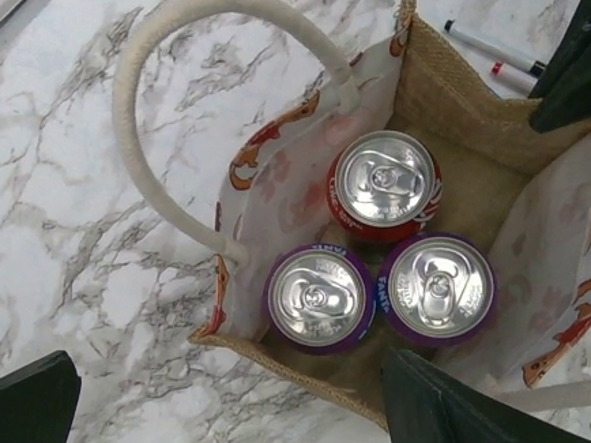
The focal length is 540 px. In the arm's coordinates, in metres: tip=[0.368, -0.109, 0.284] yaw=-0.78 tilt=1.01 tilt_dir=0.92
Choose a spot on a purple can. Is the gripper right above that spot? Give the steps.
Purple can: pixel (320, 303)
Going straight down, the gripper lands at: (288, 362)
Gap right in the picture ~ 0.016 m
Gap up in the picture ~ 0.032 m
Picture right, in the arm's axes = (cos(yaw), sin(yaw)) = (cos(-0.78), sin(-0.78)) = (0.711, -0.703)
Picture up, in the arm's axes = (-sin(yaw), cos(yaw)) = (0.703, 0.711)
Move = gap right * picture right + gap up * picture up = 0.016 * (0.711, -0.703) + 0.032 * (0.703, 0.711) = (0.034, 0.012) m
Target = tip + move = (0.368, -0.109) + (0.034, 0.012) = (0.402, -0.097) m
Distance to move = sqrt(0.034**2 + 0.012**2) = 0.036 m
Lined up (within 0.02 m)? 0.036 >= 0.02, so no
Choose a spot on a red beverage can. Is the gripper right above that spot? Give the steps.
Red beverage can: pixel (383, 180)
Going straight down, the gripper lands at: (288, 362)
Gap right in the picture ~ 0.051 m
Gap up in the picture ~ 0.099 m
Picture right, in the arm's axes = (cos(yaw), sin(yaw)) = (cos(-0.78), sin(-0.78)) = (0.711, -0.703)
Picture up, in the arm's axes = (-sin(yaw), cos(yaw)) = (0.703, 0.711)
Move = gap right * picture right + gap up * picture up = 0.051 * (0.711, -0.703) + 0.099 * (0.703, 0.711) = (0.106, 0.035) m
Target = tip + move = (0.368, -0.109) + (0.106, 0.035) = (0.474, -0.074) m
Distance to move = sqrt(0.106**2 + 0.035**2) = 0.112 m
Lined up (within 0.02 m)? 0.112 >= 0.02, so no
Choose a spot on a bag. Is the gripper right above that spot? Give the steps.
Bag: pixel (523, 190)
Going straight down, the gripper lands at: (288, 362)
Gap right in the picture ~ 0.151 m
Gap up in the picture ~ 0.117 m
Picture right, in the arm's axes = (cos(yaw), sin(yaw)) = (cos(-0.78), sin(-0.78)) = (0.711, -0.703)
Picture up, in the arm's axes = (-sin(yaw), cos(yaw)) = (0.703, 0.711)
Move = gap right * picture right + gap up * picture up = 0.151 * (0.711, -0.703) + 0.117 * (0.703, 0.711) = (0.190, -0.023) m
Target = tip + move = (0.368, -0.109) + (0.190, -0.023) = (0.558, -0.132) m
Distance to move = sqrt(0.190**2 + (-0.023)**2) = 0.191 m
Lined up (within 0.02 m)? 0.191 >= 0.02, so no
